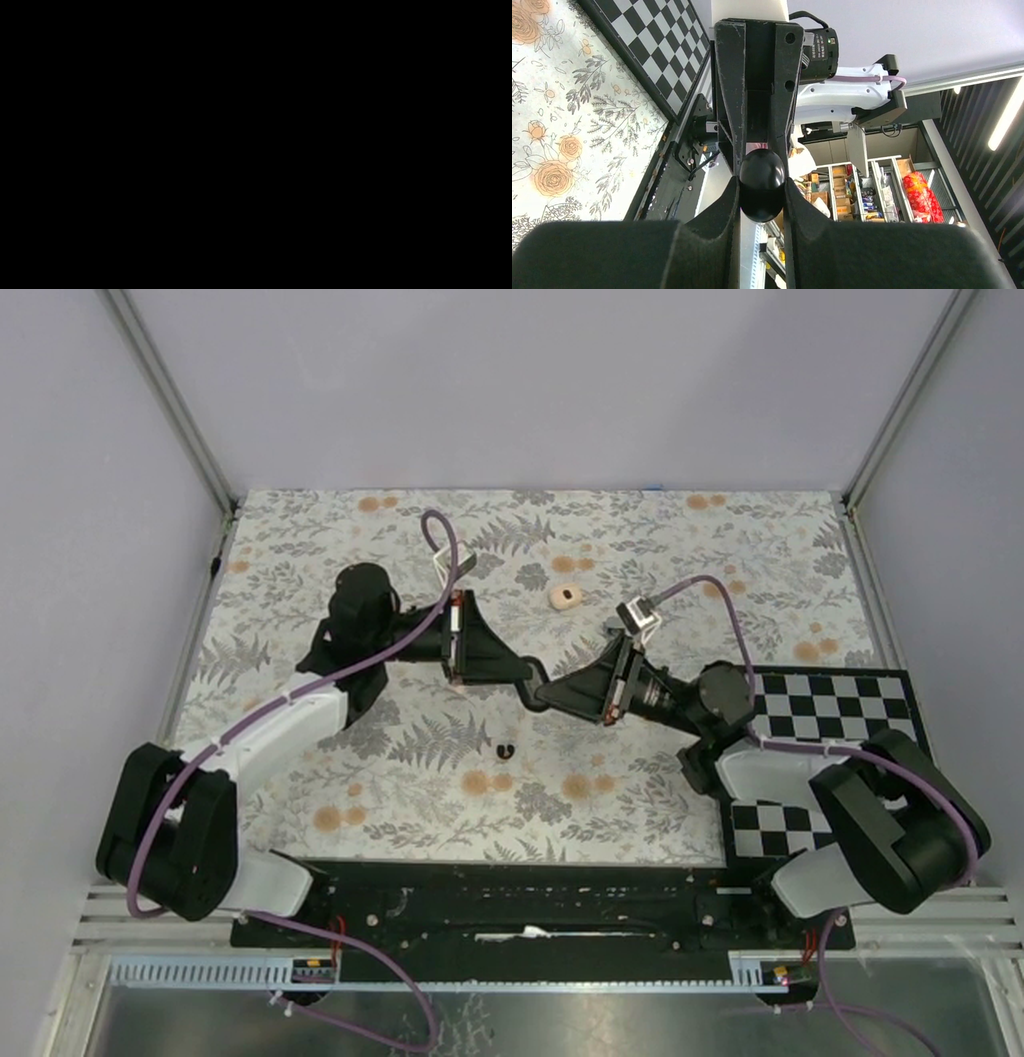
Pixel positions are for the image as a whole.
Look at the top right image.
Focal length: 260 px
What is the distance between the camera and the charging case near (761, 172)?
0.127 m.

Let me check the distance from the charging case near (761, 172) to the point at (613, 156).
0.321 m.

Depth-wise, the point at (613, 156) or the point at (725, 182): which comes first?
The point at (613, 156).

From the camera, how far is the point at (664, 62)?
0.479 m.

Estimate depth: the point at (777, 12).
0.190 m.

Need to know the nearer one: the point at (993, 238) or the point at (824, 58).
The point at (824, 58).

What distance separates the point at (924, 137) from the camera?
4.479 m.

